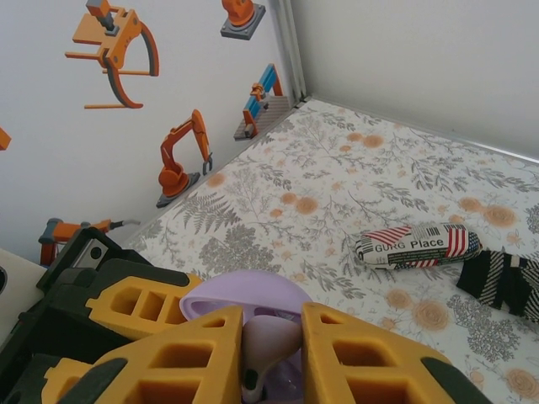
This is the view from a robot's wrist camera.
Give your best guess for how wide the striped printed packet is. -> 61 mm
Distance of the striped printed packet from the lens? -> 446 mm
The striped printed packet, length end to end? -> 162 mm
